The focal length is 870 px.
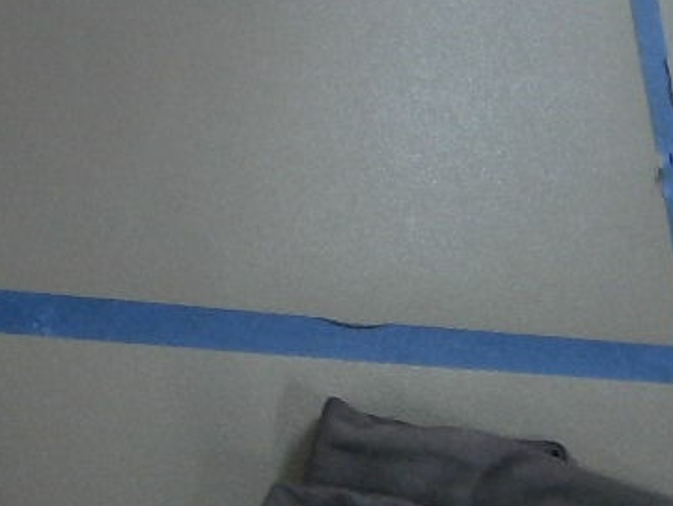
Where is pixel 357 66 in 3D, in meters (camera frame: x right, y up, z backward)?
(0.006, 0.051, -0.237)

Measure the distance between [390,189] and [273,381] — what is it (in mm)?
60

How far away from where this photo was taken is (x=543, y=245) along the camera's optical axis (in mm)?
230

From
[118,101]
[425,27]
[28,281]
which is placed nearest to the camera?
[28,281]

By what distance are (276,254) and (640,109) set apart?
0.120 meters

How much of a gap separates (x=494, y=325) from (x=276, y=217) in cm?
6.1

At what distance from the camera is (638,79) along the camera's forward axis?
25.9 cm

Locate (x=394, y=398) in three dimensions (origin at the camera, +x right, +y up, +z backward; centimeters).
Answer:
(1.4, -3.4, -20.4)

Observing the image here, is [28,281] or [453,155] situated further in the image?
[453,155]

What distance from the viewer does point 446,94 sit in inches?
9.47

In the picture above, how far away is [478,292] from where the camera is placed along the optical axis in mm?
220

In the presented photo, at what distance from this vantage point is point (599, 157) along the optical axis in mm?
245

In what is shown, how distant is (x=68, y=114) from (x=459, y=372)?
114 millimetres

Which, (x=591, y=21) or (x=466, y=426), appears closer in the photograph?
(x=466, y=426)

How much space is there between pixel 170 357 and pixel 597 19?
164mm

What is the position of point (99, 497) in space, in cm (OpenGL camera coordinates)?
(-5.0, -5.1, -18.0)

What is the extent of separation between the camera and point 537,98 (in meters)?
0.248

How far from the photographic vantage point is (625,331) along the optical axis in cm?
22.6

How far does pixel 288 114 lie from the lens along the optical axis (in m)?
0.226

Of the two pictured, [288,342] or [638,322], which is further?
[638,322]

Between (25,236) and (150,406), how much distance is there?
4.9cm

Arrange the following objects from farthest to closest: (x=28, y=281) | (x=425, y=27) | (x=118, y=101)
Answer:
(x=425, y=27)
(x=118, y=101)
(x=28, y=281)

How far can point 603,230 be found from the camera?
0.237 meters
